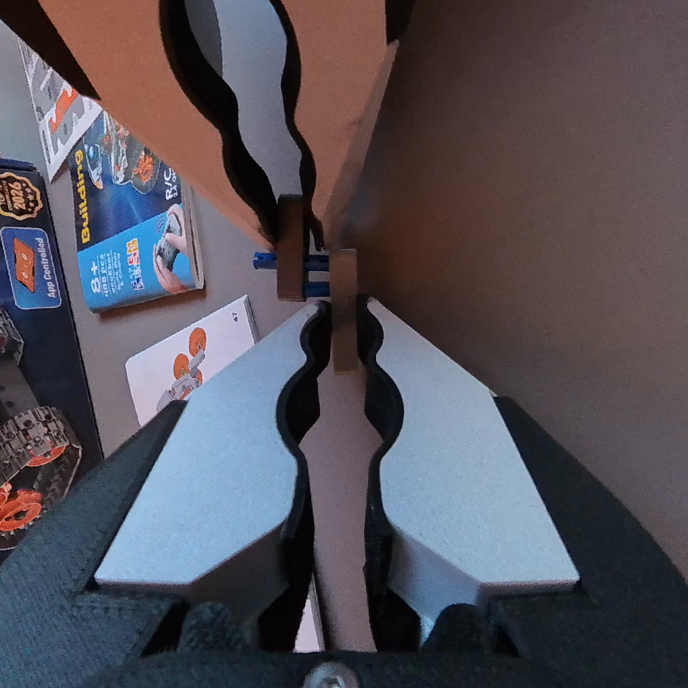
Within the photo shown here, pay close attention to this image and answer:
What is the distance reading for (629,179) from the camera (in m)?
0.102

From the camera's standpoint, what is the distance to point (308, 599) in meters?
0.187

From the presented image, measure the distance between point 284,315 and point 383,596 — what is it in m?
0.102

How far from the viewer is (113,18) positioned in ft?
0.302

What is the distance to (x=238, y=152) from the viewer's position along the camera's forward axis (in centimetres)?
12.5

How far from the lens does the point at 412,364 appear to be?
105 mm

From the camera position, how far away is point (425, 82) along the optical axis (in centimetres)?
13.0

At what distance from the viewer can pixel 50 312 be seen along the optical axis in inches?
12.61

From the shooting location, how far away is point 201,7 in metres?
0.128

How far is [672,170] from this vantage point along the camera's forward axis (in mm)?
96

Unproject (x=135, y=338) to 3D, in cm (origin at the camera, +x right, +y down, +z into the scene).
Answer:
(-11.5, -0.2, 27.2)

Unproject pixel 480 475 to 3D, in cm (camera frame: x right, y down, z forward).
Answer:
(2.2, 2.1, 7.9)

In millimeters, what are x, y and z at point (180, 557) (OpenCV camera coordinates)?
(-22, 29, 67)
